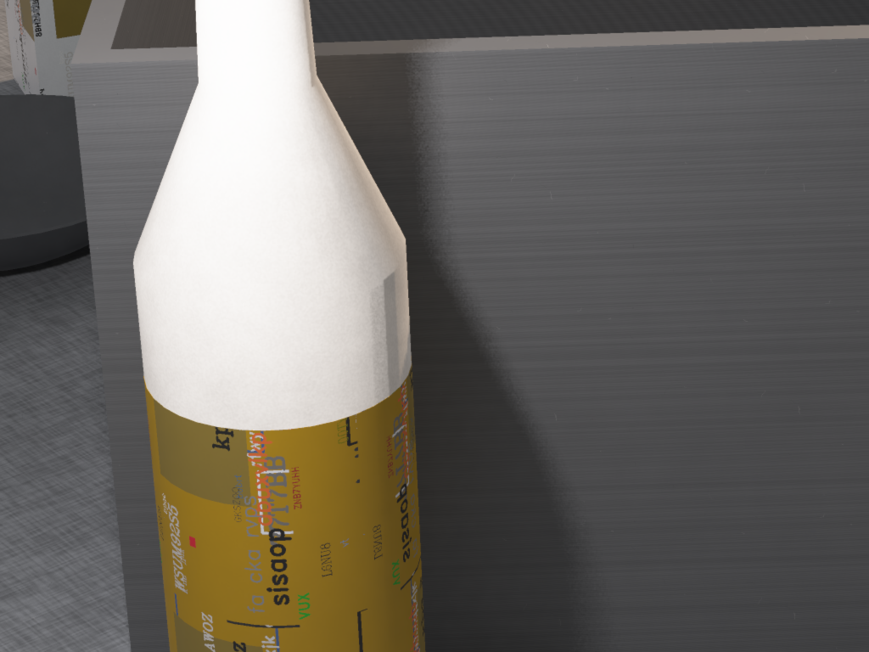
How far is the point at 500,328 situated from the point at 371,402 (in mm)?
96

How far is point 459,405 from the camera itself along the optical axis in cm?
88.1

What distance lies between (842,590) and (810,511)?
0.032 m

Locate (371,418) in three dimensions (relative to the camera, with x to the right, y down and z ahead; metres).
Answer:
(-0.017, 0.025, 0.784)

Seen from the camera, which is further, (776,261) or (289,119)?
(776,261)

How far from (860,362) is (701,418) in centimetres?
5.2

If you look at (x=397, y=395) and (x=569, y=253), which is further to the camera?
(x=569, y=253)

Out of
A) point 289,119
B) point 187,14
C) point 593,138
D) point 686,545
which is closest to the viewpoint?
point 289,119

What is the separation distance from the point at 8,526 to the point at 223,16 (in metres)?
0.336

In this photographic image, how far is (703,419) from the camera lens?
88.3 cm

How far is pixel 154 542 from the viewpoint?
0.905 metres

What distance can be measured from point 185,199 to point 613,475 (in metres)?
0.195

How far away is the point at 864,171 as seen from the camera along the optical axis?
2.770 ft

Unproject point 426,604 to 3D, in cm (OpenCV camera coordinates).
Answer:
(-0.3, 8.9, 91.4)

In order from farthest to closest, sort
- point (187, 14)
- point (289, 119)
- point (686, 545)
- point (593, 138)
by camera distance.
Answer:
point (187, 14) > point (686, 545) > point (593, 138) > point (289, 119)

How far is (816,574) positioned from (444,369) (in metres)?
0.140

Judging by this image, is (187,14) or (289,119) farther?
(187,14)

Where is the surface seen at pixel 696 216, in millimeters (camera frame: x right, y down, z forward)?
(78, -33, 852)

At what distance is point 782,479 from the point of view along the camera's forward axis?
892mm

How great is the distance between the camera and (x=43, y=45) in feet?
4.426

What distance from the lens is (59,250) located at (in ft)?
3.919

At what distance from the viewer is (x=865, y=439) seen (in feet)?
2.905

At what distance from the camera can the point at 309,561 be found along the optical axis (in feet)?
2.603
